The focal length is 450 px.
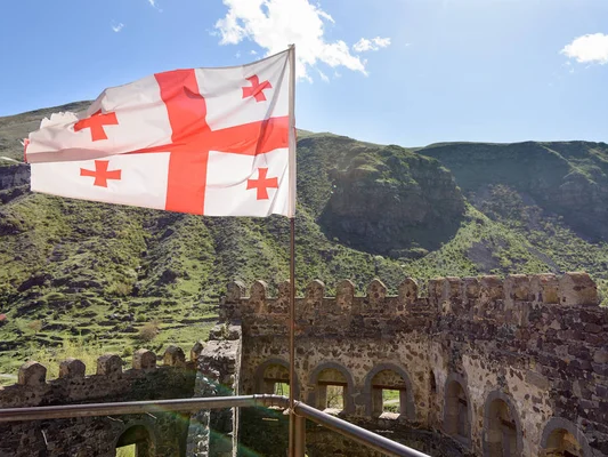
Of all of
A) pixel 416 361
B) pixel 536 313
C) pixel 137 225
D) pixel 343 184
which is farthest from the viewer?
pixel 343 184

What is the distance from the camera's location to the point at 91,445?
11708 mm

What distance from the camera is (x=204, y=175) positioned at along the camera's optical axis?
5.46 meters

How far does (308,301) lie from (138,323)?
2402cm

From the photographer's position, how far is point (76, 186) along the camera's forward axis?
5084 millimetres

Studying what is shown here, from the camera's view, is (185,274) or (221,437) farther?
(185,274)

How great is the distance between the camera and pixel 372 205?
201 ft

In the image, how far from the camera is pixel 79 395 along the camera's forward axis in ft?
39.3

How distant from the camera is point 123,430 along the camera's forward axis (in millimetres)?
12179

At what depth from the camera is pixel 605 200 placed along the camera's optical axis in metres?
76.4

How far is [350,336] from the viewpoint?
14.5 m

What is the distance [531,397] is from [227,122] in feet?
25.6

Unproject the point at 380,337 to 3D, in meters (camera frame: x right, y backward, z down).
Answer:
(2.45, -14.33, 3.48)

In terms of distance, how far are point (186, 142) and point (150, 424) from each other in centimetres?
962

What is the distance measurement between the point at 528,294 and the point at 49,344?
33466 mm

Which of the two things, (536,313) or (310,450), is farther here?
(310,450)

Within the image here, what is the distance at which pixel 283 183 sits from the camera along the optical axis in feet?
17.2

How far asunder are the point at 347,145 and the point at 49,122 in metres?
70.5

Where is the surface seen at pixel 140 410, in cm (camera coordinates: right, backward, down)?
(-109, -304, 122)

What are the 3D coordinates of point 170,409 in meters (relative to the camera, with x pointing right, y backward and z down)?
(-0.88, -2.98, 1.19)

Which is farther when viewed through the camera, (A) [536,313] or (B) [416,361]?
(B) [416,361]

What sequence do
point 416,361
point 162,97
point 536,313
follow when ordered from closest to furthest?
point 162,97 → point 536,313 → point 416,361

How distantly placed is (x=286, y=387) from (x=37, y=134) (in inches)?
931
